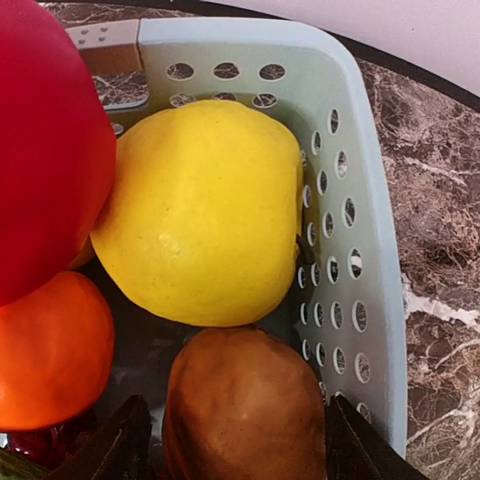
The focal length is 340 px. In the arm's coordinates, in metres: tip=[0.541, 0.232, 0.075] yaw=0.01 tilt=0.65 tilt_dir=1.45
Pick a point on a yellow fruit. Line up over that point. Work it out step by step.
Yellow fruit: at (201, 214)
Going straight down, the gripper lands at: (237, 414)
Gap right in the image ≈ -0.010 m
Gap up in the image ≈ 0.055 m
Image right, in the arm's axes = (cos(yaw), sin(yaw)) = (cos(0.01), sin(0.01)) = (1.000, 0.010)
Image up, in the arm's axes = (-sin(yaw), cos(yaw)) = (-0.010, 1.000)
Move = gap right × image right + gap up × image up = -0.010 × (1.000, 0.010) + 0.055 × (-0.010, 1.000) = (-0.011, 0.055) m
Target = tip + move = (0.541, 0.232) + (-0.011, 0.055) = (0.530, 0.287) m
Distance to move = √((-0.011)² + 0.055²) = 0.056 m
Lined up already (within 0.02 m)? 0.056 ≥ 0.02, so no
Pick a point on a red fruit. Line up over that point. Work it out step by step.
Red fruit: at (6, 150)
Going straight down, the gripper lands at: (237, 414)
Gap right in the image ≈ -0.044 m
Gap up in the image ≈ 0.056 m
Image right, in the arm's axes = (cos(yaw), sin(yaw)) = (cos(0.01), sin(0.01)) = (1.000, 0.010)
Image up, in the arm's axes = (-sin(yaw), cos(yaw)) = (-0.010, 1.000)
Move = gap right × image right + gap up × image up = -0.044 × (1.000, 0.010) + 0.056 × (-0.010, 1.000) = (-0.045, 0.056) m
Target = tip + move = (0.541, 0.232) + (-0.045, 0.056) = (0.496, 0.288) m
Distance to move = √((-0.045)² + 0.056²) = 0.072 m
Lined up already (within 0.02 m)? 0.072 ≥ 0.02, so no
